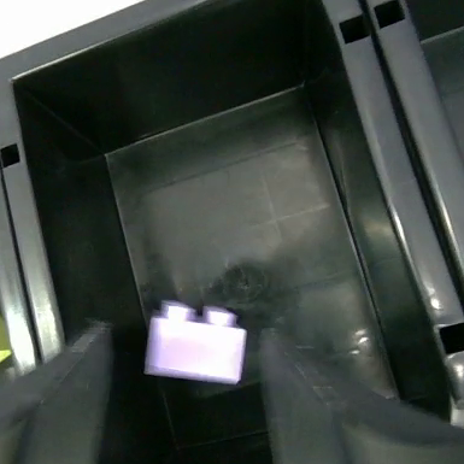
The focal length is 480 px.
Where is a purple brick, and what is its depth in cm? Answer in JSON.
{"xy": [189, 347], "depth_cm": 17.7}
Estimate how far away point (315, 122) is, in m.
0.206
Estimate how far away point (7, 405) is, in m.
0.086
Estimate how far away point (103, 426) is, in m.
0.153
